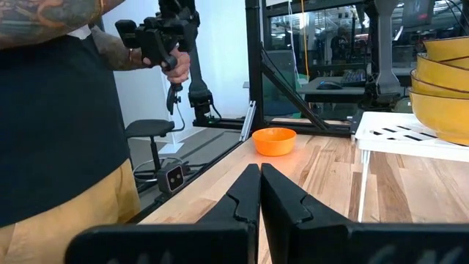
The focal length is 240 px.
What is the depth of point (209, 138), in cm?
329.6
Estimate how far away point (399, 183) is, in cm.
45.2
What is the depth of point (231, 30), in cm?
304.2
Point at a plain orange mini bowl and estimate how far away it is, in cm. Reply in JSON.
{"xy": [267, 142], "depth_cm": 61.5}
